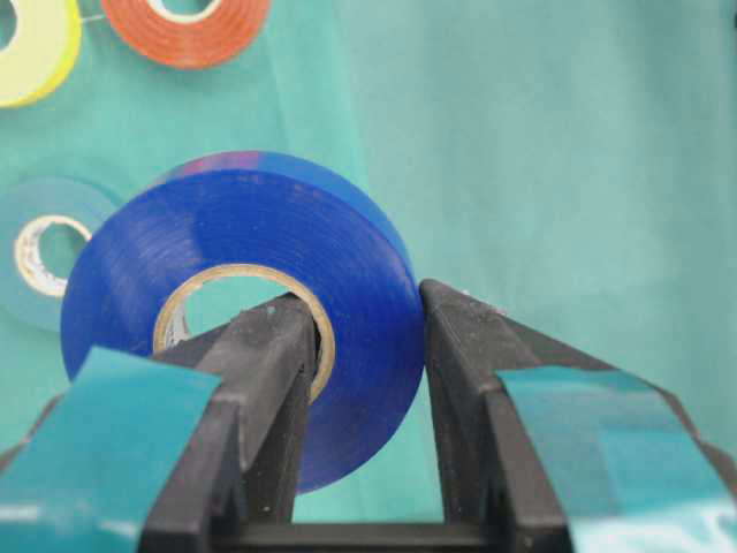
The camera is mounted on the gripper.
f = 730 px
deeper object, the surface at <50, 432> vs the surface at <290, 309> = The surface at <290, 309>
